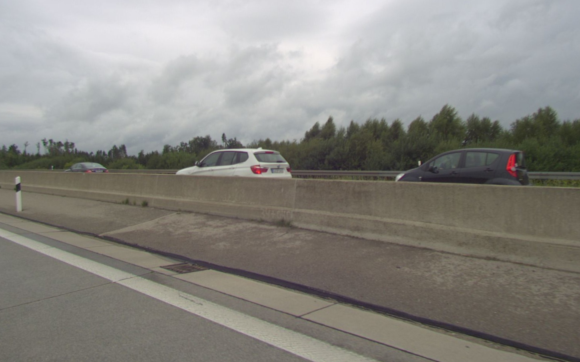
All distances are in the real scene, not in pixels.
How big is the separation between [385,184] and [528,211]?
196 centimetres

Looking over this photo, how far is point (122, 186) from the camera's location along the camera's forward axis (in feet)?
39.8

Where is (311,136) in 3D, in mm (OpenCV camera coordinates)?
(3519, -7303, 66961)

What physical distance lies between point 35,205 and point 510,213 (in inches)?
580

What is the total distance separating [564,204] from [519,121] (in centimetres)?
4927

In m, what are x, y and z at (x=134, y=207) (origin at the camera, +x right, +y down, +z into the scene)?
(-4.50, 0.73, 11.42)

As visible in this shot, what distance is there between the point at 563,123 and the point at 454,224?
168ft

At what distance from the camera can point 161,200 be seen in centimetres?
1056

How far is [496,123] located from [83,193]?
53408mm

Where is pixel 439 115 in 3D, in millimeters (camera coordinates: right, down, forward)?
(19803, -8514, 53400)

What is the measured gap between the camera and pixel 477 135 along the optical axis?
54812mm

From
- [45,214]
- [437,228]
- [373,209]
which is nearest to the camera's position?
[437,228]

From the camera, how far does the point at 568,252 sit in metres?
4.83

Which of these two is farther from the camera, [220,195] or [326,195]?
[220,195]

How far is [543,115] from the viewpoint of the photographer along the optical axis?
164ft

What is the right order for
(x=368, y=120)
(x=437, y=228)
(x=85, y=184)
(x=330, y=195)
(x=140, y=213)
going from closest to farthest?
(x=437, y=228), (x=330, y=195), (x=140, y=213), (x=85, y=184), (x=368, y=120)

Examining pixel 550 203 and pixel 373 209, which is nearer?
pixel 550 203

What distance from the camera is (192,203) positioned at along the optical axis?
972 cm

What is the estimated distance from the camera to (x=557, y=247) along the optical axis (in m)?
4.89

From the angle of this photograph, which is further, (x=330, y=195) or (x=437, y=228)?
(x=330, y=195)

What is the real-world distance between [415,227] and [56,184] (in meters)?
14.7

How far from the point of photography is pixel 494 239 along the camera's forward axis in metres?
5.34

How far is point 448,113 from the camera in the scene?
52.4m
